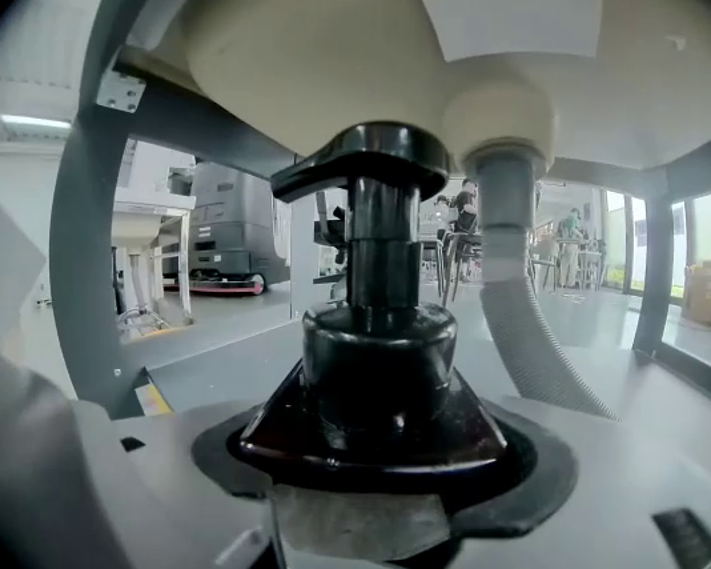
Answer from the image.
Question: From where the camera stands, is the grey shelf at 208,368 or the spot at 227,355 closer?
A. the spot at 227,355
B. the grey shelf at 208,368
Answer: B.

Question: distance camera the spot at 304,280
A. 3290 millimeters
B. 1647 millimeters
C. 824 millimeters
D. 413 millimeters
Answer: D.

Question: Which is the far one, the spot at 268,145 or the spot at 215,247?
A. the spot at 215,247
B. the spot at 268,145
Answer: A.

Question: Tell me how far into the scene the spot at 292,329 sits, measured from the camera.
A. 992 millimeters
B. 559 millimeters
C. 315 millimeters
D. 177 millimeters
Answer: C.

Question: Find the depth of the spot at 221,185.
A. 1119 millimeters
B. 720 millimeters
Answer: A.

